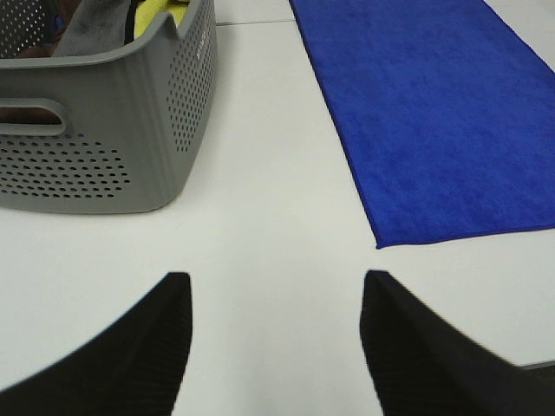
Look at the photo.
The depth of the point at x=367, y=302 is 11.5 centimeters.
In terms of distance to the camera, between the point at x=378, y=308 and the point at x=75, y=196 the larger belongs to the point at x=75, y=196.
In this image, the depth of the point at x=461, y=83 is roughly 58.9 centimeters.
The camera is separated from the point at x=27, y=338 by 36.8 centimeters.
